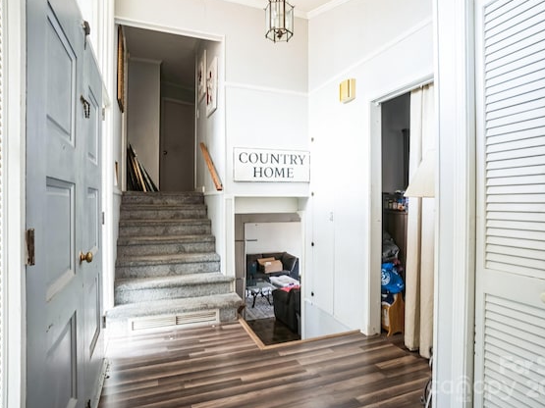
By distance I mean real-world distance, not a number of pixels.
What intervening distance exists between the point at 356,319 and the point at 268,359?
1.13 m

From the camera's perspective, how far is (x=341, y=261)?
12.1 feet

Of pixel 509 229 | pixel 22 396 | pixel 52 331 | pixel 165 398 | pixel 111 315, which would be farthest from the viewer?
pixel 111 315

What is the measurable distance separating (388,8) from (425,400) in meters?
3.21

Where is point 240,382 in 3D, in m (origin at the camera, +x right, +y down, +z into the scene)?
(-0.24, 1.33, 2.40)

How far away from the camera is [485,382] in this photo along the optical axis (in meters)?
1.33

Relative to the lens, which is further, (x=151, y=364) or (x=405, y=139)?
(x=405, y=139)

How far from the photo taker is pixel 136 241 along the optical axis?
13.8 feet

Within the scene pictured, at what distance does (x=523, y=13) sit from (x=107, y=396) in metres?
3.11

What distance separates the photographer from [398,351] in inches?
113

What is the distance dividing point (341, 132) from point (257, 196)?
1.38 metres

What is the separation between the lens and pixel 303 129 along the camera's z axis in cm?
438

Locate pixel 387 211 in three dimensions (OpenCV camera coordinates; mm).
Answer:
(1496, 95, 4120)

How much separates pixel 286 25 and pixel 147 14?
2.08 m

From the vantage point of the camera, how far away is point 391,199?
13.4 feet

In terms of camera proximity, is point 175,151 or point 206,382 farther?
point 175,151

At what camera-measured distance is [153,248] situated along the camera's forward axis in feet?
14.1

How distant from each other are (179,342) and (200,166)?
341 centimetres

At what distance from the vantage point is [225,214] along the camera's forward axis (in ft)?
13.3

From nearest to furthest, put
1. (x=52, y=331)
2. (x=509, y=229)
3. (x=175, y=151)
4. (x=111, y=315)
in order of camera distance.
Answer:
(x=52, y=331), (x=509, y=229), (x=111, y=315), (x=175, y=151)

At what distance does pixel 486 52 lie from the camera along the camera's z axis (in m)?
1.33

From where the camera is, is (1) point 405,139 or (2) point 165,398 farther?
(1) point 405,139

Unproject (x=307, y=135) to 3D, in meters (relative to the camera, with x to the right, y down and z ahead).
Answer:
(0.49, -0.94, 4.39)
